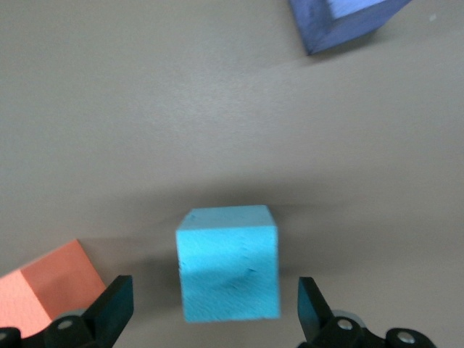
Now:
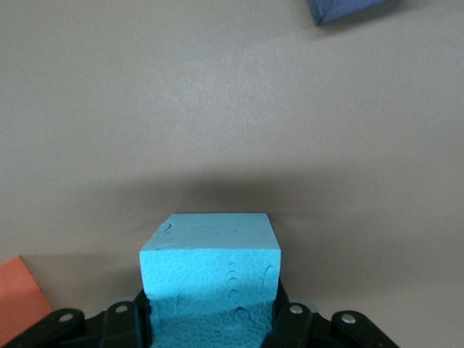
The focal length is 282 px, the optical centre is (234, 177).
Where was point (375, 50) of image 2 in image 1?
[355, 73]
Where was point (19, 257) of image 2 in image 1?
[77, 240]
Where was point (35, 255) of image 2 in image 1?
[88, 239]
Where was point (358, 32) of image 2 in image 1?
[340, 59]
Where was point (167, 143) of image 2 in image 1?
[193, 148]
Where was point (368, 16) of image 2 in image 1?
[348, 47]
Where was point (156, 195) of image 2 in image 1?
[184, 189]
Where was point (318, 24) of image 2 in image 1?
[308, 54]
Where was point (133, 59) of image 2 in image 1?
[165, 83]
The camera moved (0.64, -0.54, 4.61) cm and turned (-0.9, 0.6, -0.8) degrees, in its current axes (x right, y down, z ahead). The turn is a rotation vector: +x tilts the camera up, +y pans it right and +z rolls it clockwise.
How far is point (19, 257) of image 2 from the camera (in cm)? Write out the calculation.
In image 1: (77, 240)
Lens distortion: small
Corrected for the turn = (77, 240) rotated by (0.9, -0.6, 0.8) degrees = (73, 234)
Disparity in x = 73 − 19 = 54 px
Pixels from centre = 73 − 234 = -161 px
Depth = (focal length × move right − pixels from centre × move ahead) ÷ disparity = (282 × 0.64 − (-161) × 4.61) ÷ 54 = (180.48 − (-742.21)) ÷ 54 = 922.69 ÷ 54 = 17.1 cm
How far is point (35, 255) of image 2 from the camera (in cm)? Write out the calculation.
In image 1: (88, 239)
Lens distortion: small
Corrected for the turn = (88, 239) rotated by (0.9, -0.6, 0.8) degrees = (84, 233)
Disparity in x = 84 − 35 = 49 px
Pixels from centre = 84 − 234 = -150 px
Depth = (focal length × move right − pixels from centre × move ahead) ÷ disparity = (282 × 0.64 − (-150) × 4.61) ÷ 49 = (180.48 − (-691.5)) ÷ 49 = 871.98 ÷ 49 = 17.8 cm
